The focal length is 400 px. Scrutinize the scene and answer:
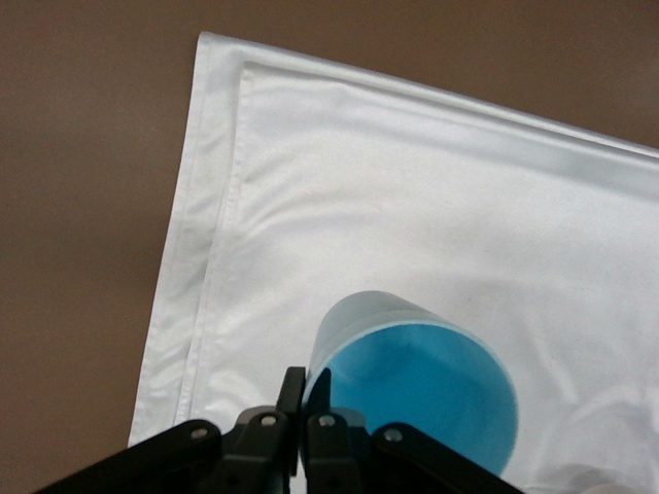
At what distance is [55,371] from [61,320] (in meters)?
0.051

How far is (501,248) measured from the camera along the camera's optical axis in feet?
1.211

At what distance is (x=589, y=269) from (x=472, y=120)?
0.181 m

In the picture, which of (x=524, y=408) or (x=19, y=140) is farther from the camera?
(x=524, y=408)

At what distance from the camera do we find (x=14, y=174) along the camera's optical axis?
1.137 feet

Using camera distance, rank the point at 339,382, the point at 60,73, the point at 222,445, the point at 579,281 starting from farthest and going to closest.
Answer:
the point at 579,281, the point at 60,73, the point at 339,382, the point at 222,445

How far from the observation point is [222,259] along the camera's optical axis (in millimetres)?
362

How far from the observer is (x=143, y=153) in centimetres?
34.7

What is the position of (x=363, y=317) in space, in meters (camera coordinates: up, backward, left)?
(-0.026, -0.155, -0.012)

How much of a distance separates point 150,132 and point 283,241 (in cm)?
14.9

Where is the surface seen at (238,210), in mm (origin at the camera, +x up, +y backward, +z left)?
(36, -355, 84)

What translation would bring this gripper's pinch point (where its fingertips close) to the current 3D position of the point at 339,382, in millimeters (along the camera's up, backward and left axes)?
(-7, -46, -14)

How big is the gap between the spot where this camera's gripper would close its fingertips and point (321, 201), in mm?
220

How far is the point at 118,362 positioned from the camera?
1.237ft

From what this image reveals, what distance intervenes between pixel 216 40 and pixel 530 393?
0.437 m

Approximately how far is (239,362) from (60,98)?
0.280 m

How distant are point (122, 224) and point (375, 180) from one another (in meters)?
0.230

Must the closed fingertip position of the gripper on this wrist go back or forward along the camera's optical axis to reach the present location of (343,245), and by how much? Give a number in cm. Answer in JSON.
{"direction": "forward", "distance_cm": 20.0}

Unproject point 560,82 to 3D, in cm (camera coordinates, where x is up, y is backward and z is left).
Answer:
(14.8, -34.8, -20.0)

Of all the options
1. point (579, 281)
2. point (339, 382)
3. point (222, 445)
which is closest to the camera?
point (222, 445)

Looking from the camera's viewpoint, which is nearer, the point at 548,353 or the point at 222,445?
the point at 222,445

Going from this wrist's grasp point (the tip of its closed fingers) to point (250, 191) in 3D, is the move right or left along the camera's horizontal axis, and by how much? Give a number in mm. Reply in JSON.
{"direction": "left", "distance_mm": 62}

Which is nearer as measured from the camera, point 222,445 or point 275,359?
point 222,445

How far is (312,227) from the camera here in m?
0.360

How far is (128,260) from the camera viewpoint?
0.362m

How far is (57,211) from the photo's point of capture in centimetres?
35.3

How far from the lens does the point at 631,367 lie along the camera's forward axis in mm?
393
